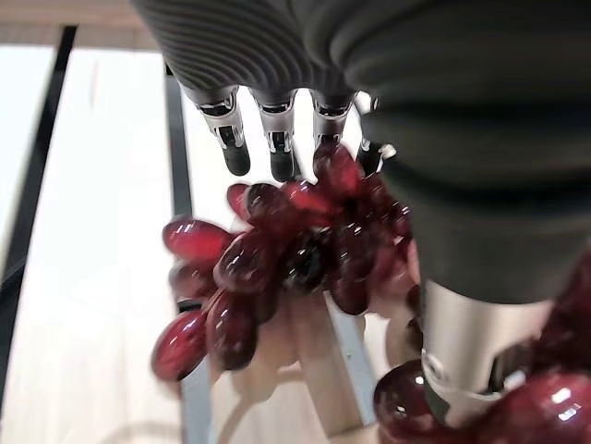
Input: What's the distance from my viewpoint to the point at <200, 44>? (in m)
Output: 0.070 meters
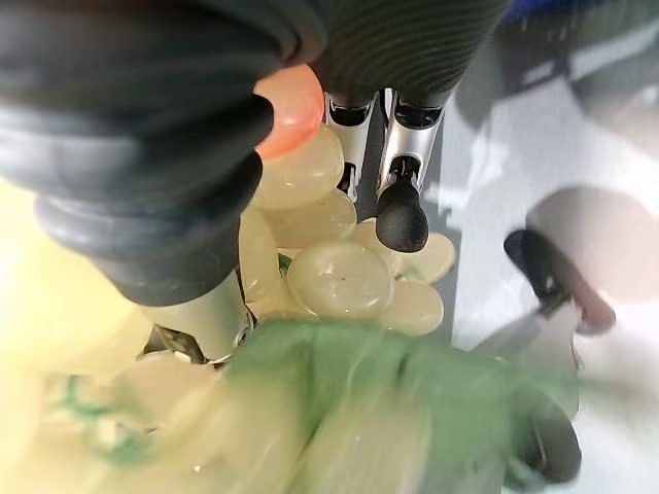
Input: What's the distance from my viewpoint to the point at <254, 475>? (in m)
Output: 0.094 meters
